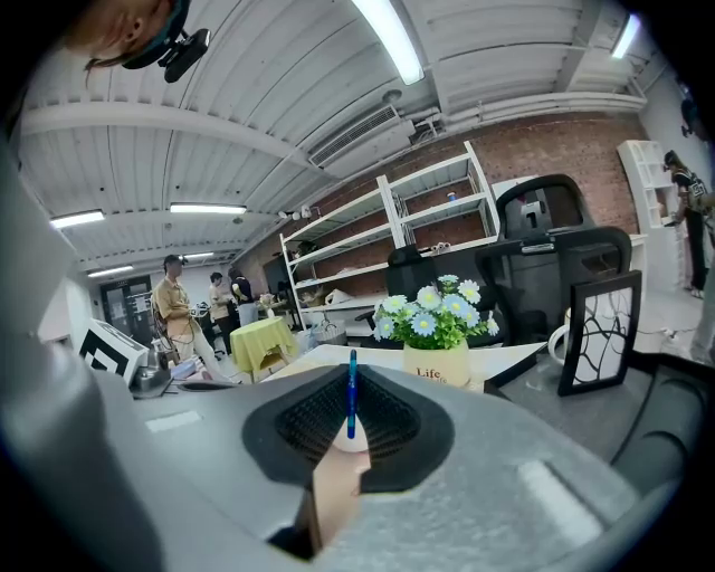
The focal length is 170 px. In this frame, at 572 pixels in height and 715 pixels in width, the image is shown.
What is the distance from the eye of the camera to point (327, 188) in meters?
2.76

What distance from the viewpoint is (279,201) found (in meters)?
3.21

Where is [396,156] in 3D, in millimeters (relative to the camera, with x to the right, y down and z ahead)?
(587, -1815, 2059)

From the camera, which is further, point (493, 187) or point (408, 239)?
point (408, 239)

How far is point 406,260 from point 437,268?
0.27 m

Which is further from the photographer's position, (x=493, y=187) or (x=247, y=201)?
(x=247, y=201)

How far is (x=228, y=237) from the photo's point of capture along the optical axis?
4.03m

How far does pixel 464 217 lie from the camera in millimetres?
1839

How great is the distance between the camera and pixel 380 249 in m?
2.52

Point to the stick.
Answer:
(351, 403)

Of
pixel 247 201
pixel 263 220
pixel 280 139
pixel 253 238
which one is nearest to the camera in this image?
pixel 280 139

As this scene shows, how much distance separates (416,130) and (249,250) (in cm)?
501.4

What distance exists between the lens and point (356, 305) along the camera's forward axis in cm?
217.1

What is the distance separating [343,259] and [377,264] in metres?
0.64

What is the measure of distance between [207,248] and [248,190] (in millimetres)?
2816

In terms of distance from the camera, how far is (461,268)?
1270mm

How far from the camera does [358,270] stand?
2.16 metres

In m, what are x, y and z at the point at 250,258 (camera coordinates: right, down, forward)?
(-3.146, -0.750, 4.614)
